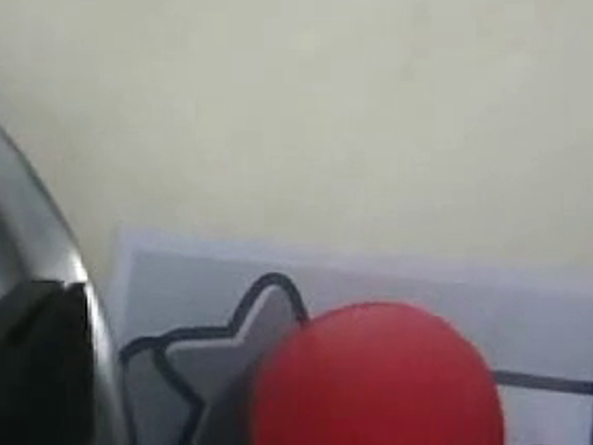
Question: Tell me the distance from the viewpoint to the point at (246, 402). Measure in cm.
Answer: 18.7 cm

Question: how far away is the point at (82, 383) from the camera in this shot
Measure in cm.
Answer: 11.8 cm

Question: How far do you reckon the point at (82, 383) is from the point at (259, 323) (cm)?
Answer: 7.3 cm

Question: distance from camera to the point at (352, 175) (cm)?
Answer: 19.6 cm

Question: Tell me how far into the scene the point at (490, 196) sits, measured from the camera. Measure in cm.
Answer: 19.7 cm

